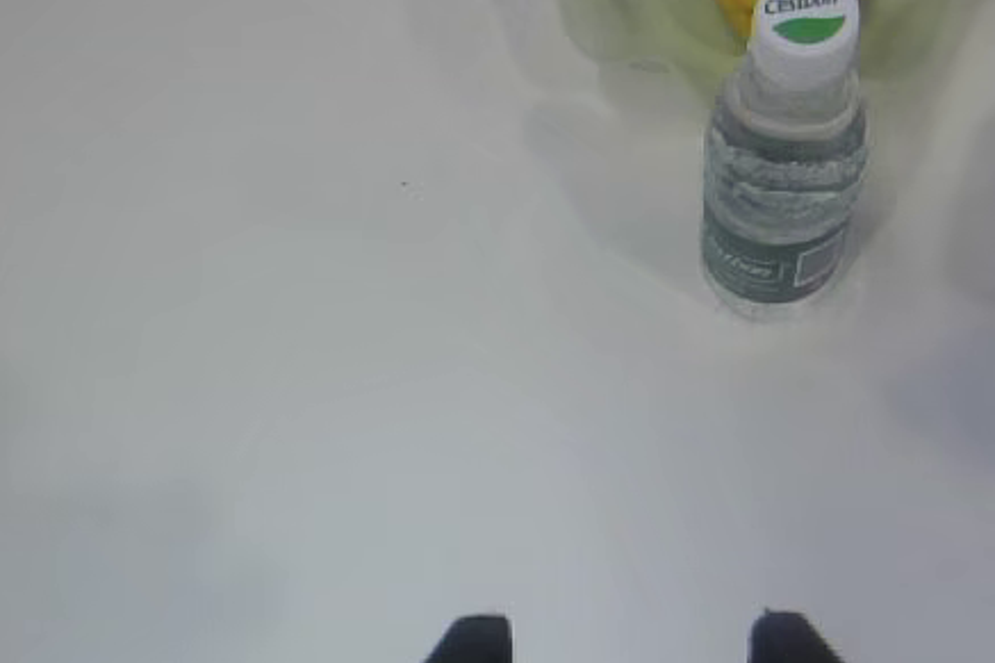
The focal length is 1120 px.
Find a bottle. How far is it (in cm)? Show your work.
Location: (791, 124)
Opposite edges: (707, 141), (867, 147)
Span in the image = sqrt((867 - 707)^2 + (147 - 141)^2) = 160 px
True span: about 5.6 cm
Distance = focal length * true span / span in the image = 1120 * 5.6 / 160 = 39.2 cm
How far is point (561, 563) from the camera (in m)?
0.464
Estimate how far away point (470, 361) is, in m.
0.499
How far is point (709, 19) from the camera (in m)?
0.546
